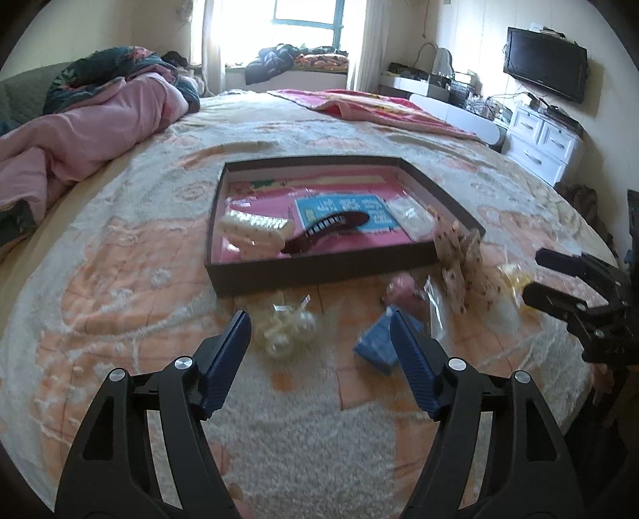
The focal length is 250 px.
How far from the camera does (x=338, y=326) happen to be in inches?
7.32

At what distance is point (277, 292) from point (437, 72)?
322.4cm

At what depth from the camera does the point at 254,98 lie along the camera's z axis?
117.2cm

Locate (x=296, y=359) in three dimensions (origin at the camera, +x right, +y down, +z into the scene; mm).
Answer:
(-16, 73, 161)

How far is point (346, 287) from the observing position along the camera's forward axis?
219 mm

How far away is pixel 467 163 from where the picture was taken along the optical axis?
0.535 metres

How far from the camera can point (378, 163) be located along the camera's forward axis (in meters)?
0.399

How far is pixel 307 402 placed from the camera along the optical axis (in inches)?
5.36

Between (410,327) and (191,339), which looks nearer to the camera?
(410,327)

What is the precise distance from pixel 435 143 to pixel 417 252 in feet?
1.896

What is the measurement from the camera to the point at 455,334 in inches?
7.08

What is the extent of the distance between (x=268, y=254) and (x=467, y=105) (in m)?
2.432

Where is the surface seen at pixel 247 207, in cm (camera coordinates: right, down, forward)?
(-9.3, -6.2, 30.7)

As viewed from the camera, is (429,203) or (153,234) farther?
(429,203)

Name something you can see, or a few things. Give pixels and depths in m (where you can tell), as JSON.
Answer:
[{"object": "dotted fabric bow", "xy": [459, 272], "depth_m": 0.188}, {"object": "white dresser", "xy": [543, 140]}, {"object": "blue packet", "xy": [380, 343], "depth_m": 0.148}, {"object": "dark red hair clip", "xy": [328, 232], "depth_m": 0.249}, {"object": "dark shallow box", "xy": [320, 276], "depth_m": 0.213}]

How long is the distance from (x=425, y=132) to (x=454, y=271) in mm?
820

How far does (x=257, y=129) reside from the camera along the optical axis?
595 mm

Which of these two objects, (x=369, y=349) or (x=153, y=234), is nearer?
(x=369, y=349)
